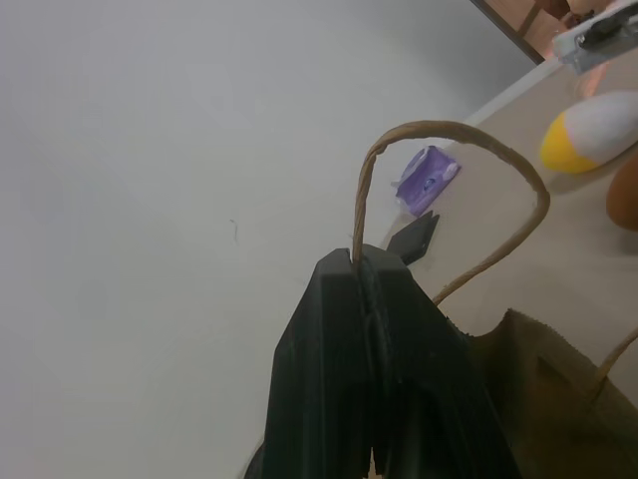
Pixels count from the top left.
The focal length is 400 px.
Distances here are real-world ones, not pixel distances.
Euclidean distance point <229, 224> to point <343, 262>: 633 mm
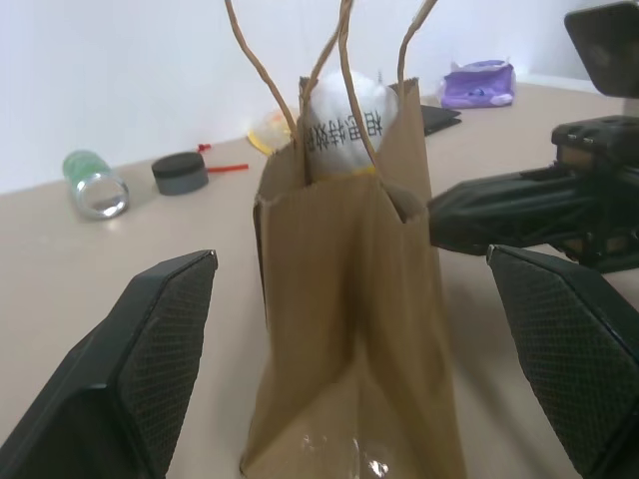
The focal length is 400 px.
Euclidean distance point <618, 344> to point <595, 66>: 153 mm
